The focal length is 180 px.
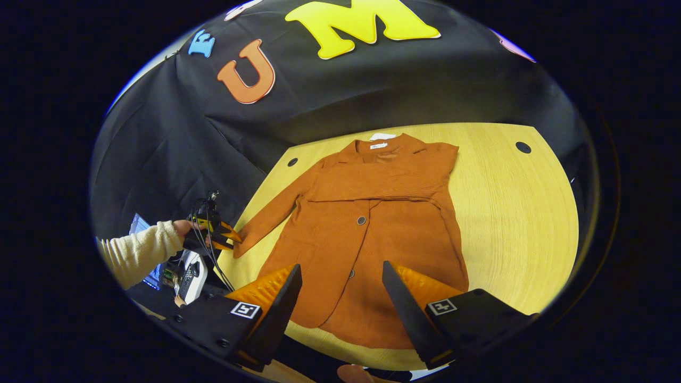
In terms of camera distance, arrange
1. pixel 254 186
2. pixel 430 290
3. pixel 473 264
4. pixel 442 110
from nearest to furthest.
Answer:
pixel 430 290 < pixel 473 264 < pixel 442 110 < pixel 254 186

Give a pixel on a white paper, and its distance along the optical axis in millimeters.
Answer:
(383, 136), 539 millimeters

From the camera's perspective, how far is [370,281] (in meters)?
0.253

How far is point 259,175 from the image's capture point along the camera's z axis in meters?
0.930

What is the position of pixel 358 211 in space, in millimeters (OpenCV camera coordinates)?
(36, 40, 365)

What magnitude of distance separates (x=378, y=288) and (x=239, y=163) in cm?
95.2

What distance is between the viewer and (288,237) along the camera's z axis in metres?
0.403

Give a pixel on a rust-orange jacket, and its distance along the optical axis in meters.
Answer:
[372, 229], 0.324 meters

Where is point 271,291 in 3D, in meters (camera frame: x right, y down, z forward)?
(-0.047, 0.073, 0.091)

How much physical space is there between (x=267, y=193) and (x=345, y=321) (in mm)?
575

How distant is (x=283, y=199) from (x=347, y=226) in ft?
0.933

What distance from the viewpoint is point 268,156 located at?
35.09 inches

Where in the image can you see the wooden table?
[521, 213]

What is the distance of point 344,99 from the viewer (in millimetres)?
462

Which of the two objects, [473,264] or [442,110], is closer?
[473,264]

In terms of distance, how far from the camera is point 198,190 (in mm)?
744

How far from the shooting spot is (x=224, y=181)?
0.825m

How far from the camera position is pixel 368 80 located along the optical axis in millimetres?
374

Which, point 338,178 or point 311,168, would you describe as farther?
point 311,168

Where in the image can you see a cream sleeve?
[138,255]

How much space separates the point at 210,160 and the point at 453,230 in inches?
42.08
